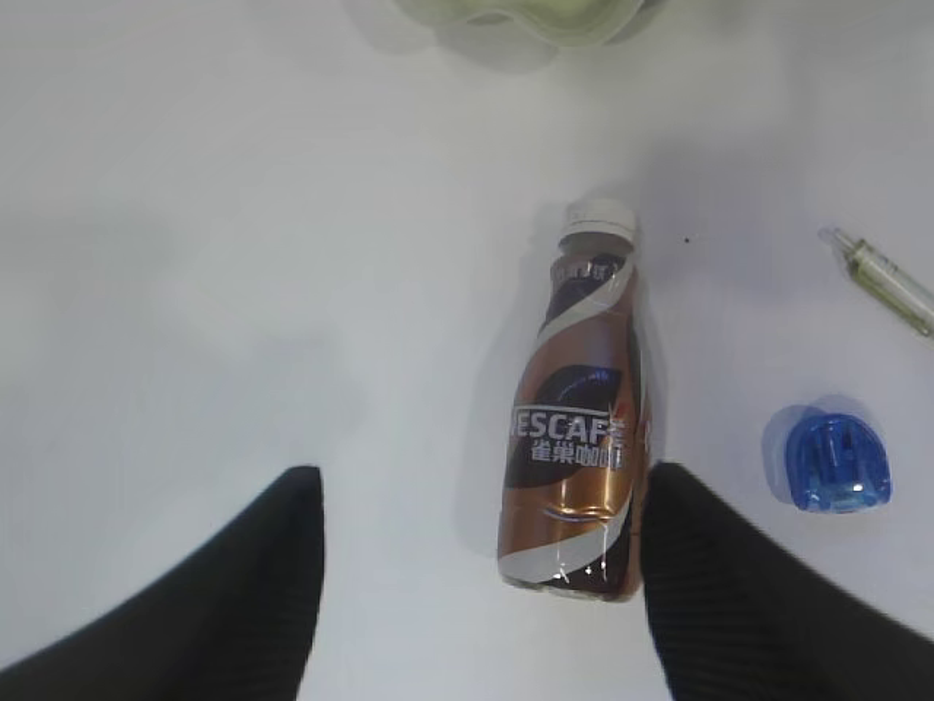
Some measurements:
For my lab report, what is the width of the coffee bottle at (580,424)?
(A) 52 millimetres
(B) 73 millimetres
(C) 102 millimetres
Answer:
A
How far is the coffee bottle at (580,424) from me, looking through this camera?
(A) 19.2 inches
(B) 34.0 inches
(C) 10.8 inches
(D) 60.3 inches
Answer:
C
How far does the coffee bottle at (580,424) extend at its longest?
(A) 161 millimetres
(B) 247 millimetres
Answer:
A
